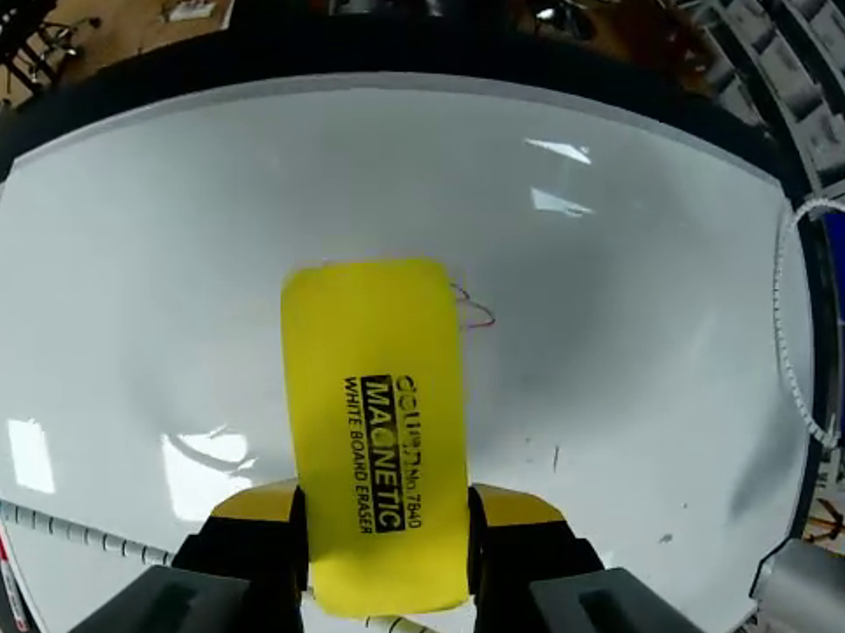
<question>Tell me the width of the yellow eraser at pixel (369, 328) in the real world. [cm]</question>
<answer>That'd be about 4.6 cm.</answer>
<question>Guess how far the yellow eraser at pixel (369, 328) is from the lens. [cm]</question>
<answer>Approximately 9.8 cm.</answer>
